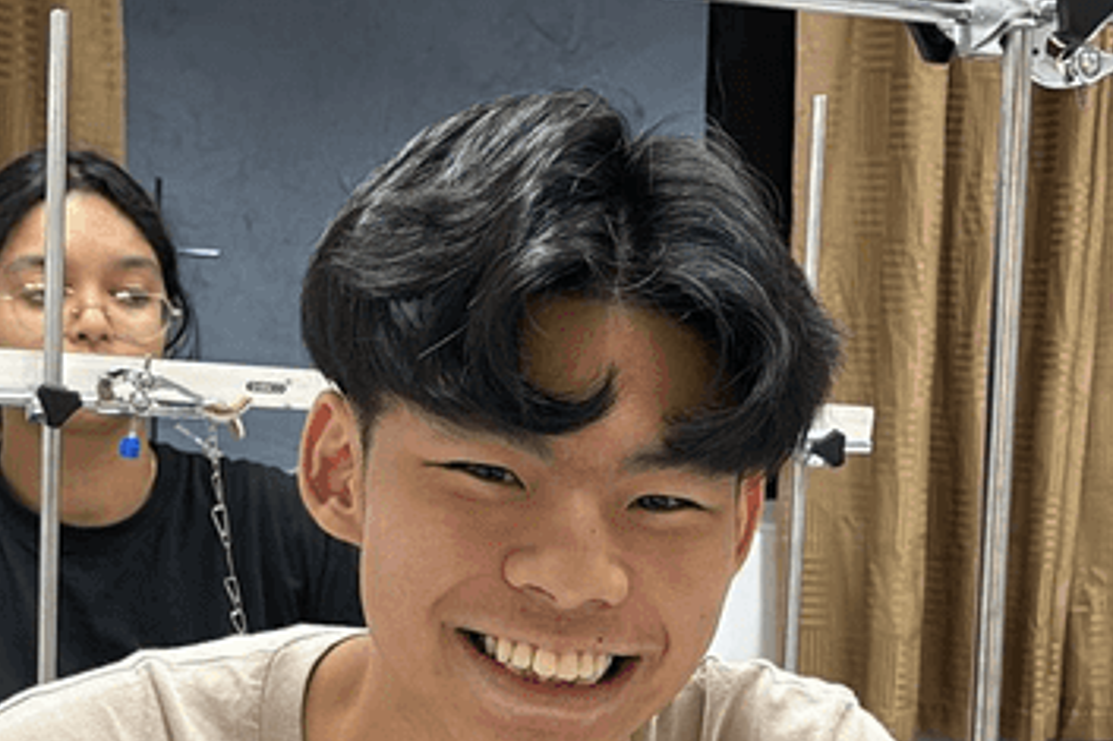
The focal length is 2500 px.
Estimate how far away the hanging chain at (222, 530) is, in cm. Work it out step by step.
Edges: (209, 431), (239, 634)
Actual size ≈ 21.2 cm
Size in pixels = √((239 - 209)² + (634 - 431)²) = 205 px
Depth = focal length × actual size / size in pixels = 2500 × 21.2 / 205 = 258.5 cm
